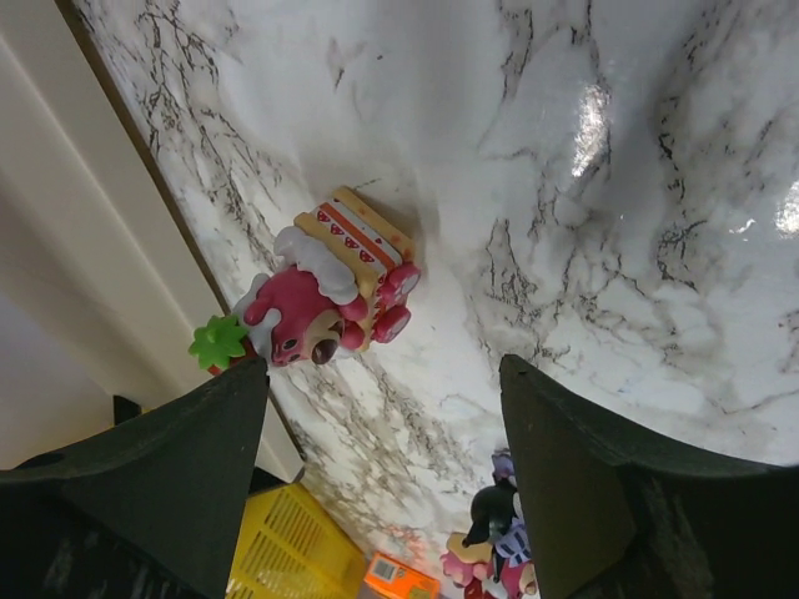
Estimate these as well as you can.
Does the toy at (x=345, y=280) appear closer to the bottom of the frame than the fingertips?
no
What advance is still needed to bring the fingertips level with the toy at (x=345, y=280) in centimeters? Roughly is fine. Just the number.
2
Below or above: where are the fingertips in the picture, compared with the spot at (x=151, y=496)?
above
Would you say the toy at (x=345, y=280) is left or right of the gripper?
left
